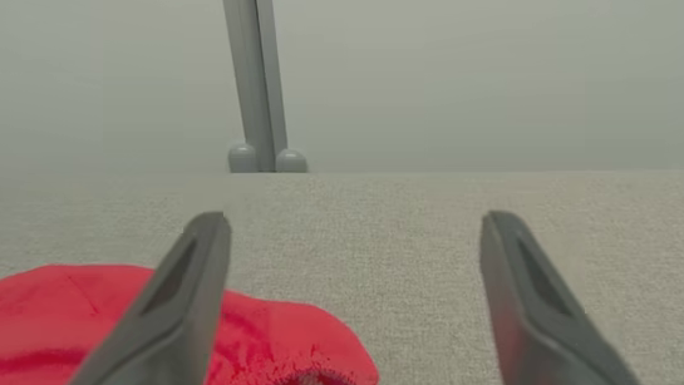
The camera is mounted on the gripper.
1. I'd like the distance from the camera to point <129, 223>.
It's 42.0 centimetres away.
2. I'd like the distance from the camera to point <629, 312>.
It's 32.2 centimetres away.
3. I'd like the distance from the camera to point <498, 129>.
It's 75.9 centimetres away.
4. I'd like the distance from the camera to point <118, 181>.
It's 49.2 centimetres away.
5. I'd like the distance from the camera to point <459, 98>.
It's 74.2 centimetres away.
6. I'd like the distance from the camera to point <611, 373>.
It's 7.4 centimetres away.
